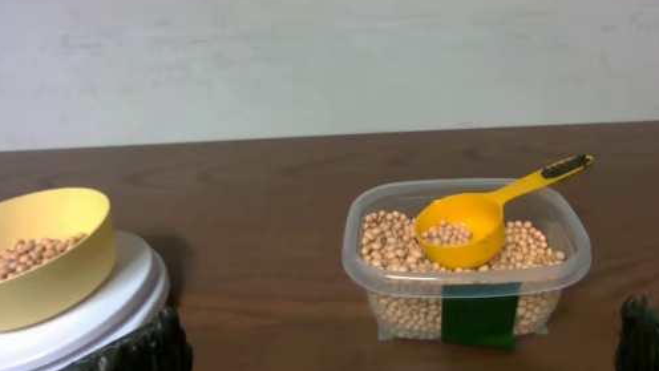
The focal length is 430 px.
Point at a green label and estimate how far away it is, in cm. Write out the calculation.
Position in the image: (480, 314)
Opposite edges: (443, 313), (515, 316)
Size in the image = sqrt((515 - 443)^2 + (316 - 313)^2) = 72 px
Physical size ≈ 4.5 cm
Distance = focal length * physical size / size in the image = 430 * 4.5 / 72 = 26.9 cm
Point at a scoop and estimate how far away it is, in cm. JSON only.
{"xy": [473, 208], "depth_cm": 31.0}
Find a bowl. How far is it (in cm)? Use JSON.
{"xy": [57, 213], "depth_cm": 33.2}
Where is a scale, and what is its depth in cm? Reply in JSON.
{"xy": [19, 355], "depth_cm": 26.2}
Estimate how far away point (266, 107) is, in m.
0.599
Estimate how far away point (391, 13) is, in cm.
53.7
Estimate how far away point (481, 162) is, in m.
0.523
